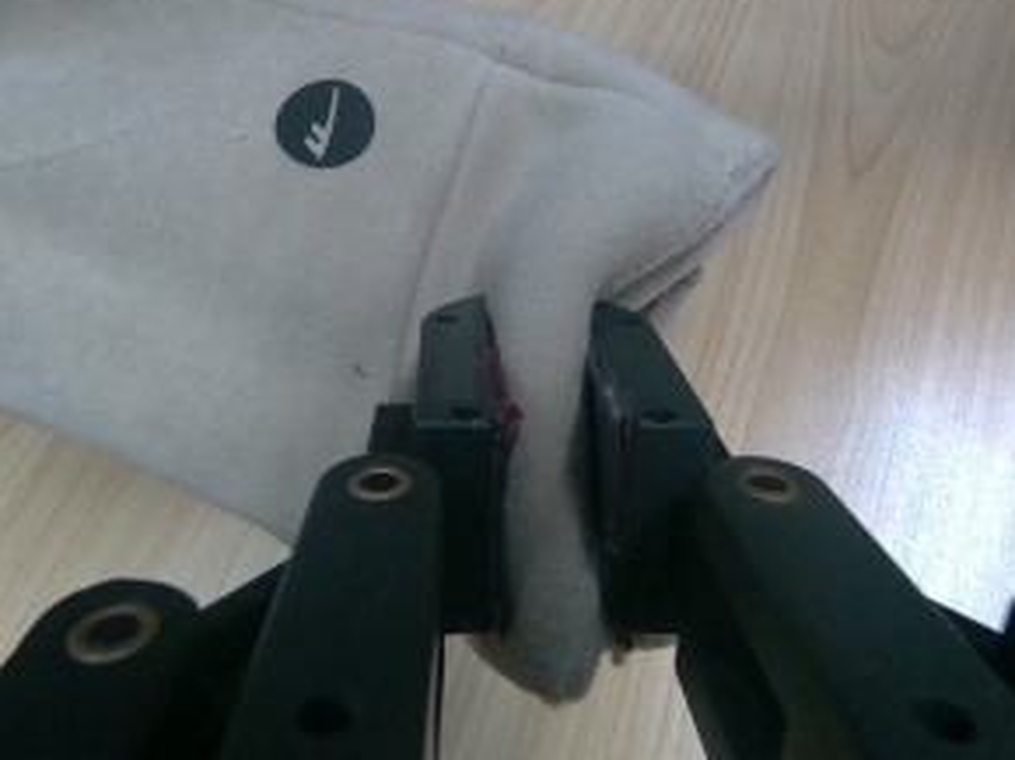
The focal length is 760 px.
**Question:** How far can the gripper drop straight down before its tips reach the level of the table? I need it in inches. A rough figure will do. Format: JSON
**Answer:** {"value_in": 4}

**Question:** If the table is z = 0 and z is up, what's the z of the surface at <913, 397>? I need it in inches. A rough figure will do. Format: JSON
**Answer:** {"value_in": 0}

